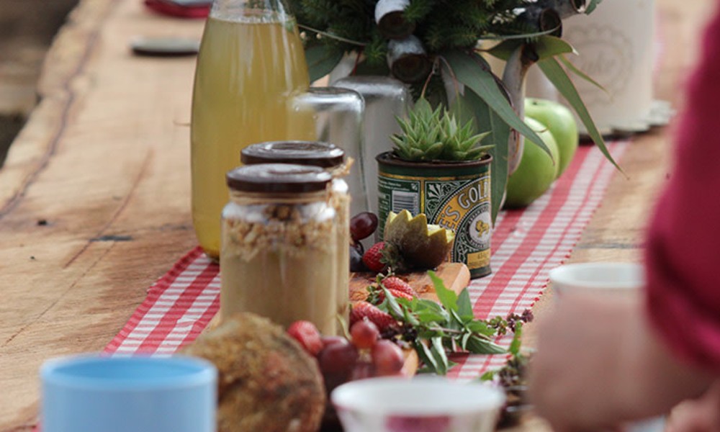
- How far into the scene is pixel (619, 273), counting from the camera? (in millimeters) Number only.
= 952
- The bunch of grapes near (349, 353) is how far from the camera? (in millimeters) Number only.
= 970
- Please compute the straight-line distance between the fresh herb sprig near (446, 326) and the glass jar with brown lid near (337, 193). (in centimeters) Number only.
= 11.1
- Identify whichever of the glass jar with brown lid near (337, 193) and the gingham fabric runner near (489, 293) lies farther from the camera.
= gingham fabric runner
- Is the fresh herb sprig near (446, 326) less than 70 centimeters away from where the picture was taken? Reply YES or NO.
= NO
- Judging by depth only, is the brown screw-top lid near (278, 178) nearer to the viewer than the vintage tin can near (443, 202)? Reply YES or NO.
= YES
